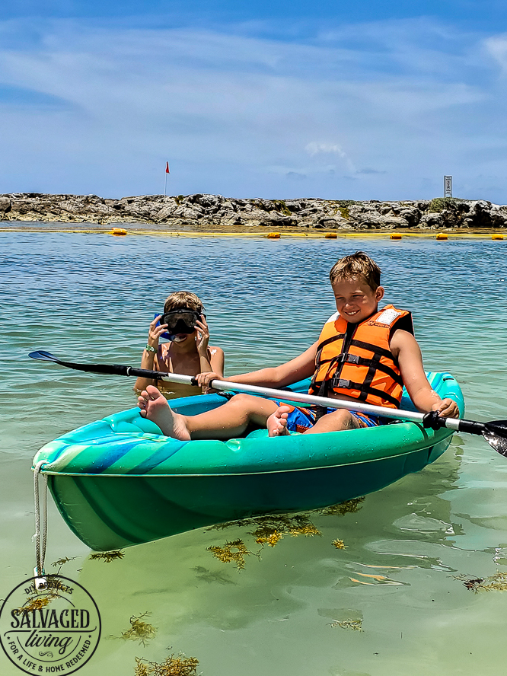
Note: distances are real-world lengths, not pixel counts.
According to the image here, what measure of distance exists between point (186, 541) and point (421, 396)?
1.43 metres

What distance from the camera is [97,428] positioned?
9.78ft

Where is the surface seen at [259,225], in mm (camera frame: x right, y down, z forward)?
(388, -6732, 38515)

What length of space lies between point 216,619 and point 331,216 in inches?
1549

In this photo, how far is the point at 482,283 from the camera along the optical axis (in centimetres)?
1366

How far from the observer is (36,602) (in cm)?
254

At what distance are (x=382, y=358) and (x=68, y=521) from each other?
187 centimetres

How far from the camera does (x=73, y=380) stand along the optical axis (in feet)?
19.2

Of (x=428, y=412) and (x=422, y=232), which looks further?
(x=422, y=232)

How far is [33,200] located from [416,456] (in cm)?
4644

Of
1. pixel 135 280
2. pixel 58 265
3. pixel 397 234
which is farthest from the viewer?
pixel 397 234

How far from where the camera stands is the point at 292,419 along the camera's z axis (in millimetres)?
3520

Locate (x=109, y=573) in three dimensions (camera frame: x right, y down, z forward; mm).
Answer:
(-620, 1013, 2766)

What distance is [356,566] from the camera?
113 inches

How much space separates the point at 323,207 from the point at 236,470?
42.2 metres

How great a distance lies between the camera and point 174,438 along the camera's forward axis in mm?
2997

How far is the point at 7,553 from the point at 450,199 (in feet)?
146

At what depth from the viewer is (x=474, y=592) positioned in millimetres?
2650

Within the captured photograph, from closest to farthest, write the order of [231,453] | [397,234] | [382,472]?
[231,453] < [382,472] < [397,234]

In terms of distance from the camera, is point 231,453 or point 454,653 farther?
point 231,453

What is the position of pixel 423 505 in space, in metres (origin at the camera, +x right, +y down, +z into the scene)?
(0.93, 0.91, 3.50)

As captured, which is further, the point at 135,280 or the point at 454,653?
the point at 135,280

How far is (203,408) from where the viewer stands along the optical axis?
3.88 m
